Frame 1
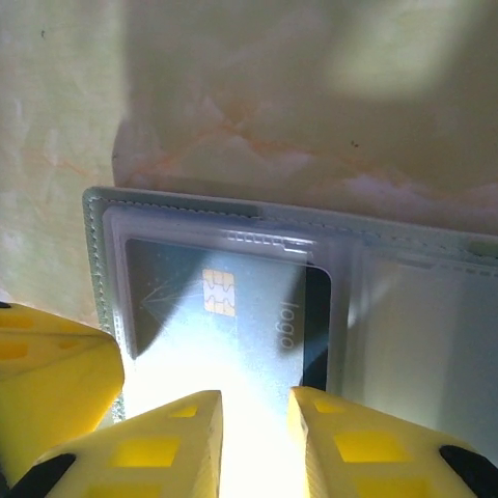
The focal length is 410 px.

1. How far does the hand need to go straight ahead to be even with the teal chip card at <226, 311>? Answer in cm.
1.0 centimetres
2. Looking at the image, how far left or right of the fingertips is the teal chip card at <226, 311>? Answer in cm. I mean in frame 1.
Left by 0.7 centimetres
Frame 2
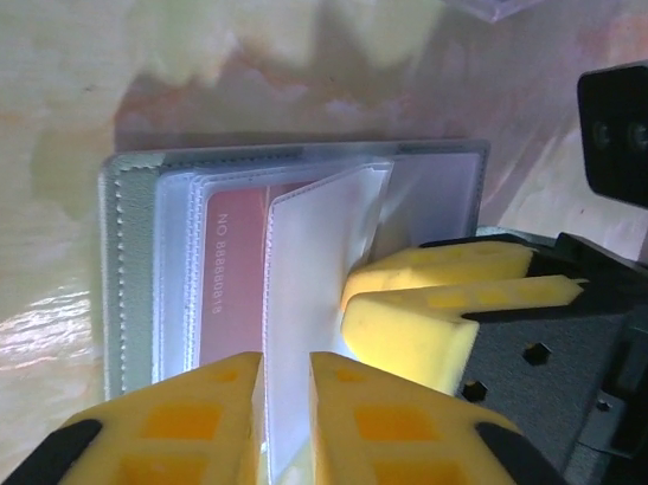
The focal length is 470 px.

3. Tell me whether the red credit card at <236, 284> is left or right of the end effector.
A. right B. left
B
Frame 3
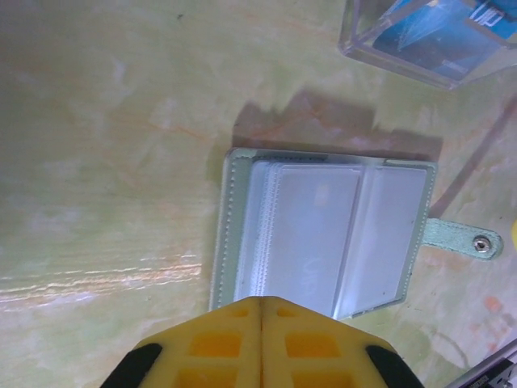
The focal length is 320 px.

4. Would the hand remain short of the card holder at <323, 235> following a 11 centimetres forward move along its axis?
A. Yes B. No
B
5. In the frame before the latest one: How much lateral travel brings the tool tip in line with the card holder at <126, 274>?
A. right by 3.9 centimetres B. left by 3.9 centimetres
B
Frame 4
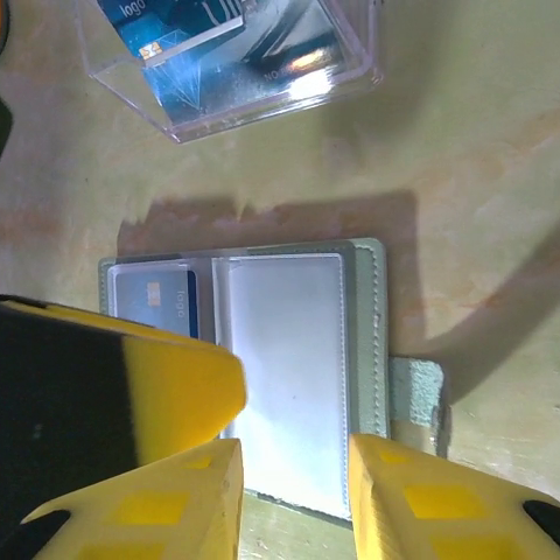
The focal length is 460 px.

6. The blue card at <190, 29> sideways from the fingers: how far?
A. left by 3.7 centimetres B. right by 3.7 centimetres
A
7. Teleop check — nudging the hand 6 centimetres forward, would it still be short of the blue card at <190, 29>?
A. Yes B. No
A
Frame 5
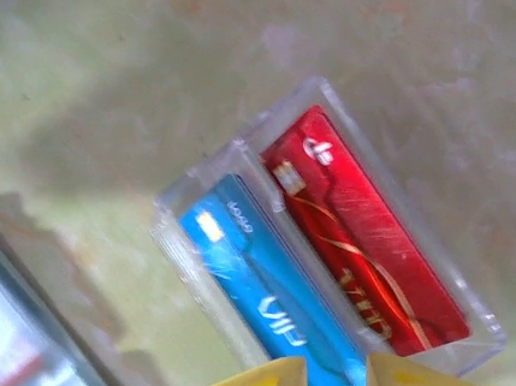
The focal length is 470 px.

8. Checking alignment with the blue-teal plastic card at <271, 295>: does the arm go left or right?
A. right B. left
B
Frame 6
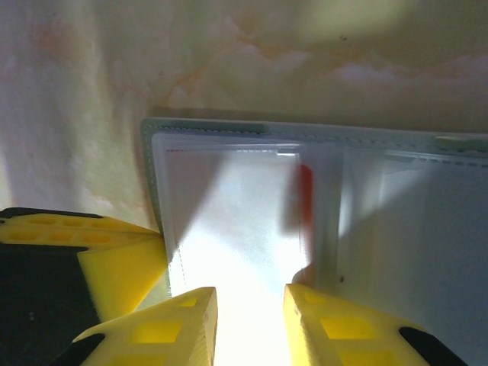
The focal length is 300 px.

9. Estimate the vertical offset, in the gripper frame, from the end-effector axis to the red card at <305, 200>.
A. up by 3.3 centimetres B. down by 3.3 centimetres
A
